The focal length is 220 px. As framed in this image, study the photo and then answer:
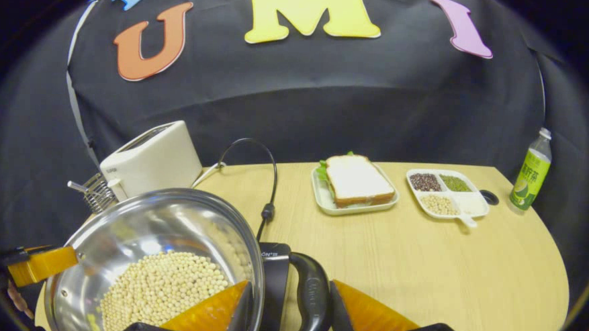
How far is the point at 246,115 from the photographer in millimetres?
590

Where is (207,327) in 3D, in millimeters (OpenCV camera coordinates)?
(-41, 82, 67)

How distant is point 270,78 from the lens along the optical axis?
542 mm

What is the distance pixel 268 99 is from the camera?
22.35 inches

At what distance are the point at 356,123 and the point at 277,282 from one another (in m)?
0.51

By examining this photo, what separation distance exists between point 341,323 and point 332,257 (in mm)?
194

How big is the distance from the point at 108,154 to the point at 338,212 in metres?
0.74

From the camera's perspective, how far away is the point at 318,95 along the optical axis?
0.55m

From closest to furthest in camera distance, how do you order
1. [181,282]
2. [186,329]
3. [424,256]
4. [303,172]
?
[186,329], [181,282], [424,256], [303,172]

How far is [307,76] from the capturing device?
0.53 metres

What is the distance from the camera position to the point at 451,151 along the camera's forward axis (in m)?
0.57

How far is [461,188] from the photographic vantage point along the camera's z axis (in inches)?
13.82

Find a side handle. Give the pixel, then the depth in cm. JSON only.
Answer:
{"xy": [311, 310], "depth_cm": 9.5}

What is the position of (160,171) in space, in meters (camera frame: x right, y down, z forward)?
(-0.249, 0.003, 0.351)

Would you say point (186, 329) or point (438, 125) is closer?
point (186, 329)

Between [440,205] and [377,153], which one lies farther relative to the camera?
[377,153]

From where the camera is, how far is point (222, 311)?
84mm

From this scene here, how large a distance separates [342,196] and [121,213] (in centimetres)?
32.7
